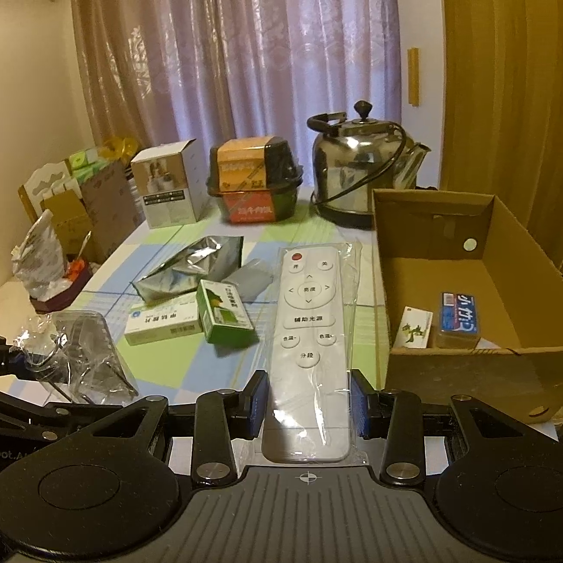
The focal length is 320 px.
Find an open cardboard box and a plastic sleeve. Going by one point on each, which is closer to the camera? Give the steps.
Open cardboard box: pixel (538, 277), depth ≈ 32.8 cm
Plastic sleeve: pixel (309, 338), depth ≈ 15.0 cm
Compare the depths: 15.0 < 32.8
Closer: plastic sleeve
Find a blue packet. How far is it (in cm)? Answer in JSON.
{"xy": [460, 321], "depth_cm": 37.7}
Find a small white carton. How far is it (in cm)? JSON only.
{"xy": [415, 334], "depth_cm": 37.6}
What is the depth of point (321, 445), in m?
0.117
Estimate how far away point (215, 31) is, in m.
1.102
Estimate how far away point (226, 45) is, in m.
1.165
